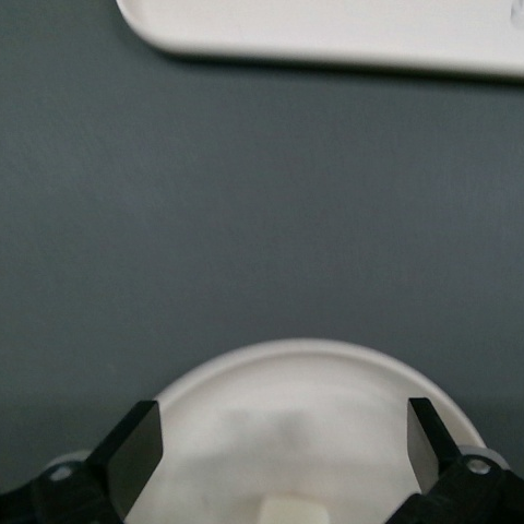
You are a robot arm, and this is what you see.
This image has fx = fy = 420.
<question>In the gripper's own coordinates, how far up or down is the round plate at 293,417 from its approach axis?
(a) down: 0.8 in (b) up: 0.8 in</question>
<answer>a</answer>
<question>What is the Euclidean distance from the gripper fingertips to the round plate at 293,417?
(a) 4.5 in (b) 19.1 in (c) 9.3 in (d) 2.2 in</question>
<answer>d</answer>
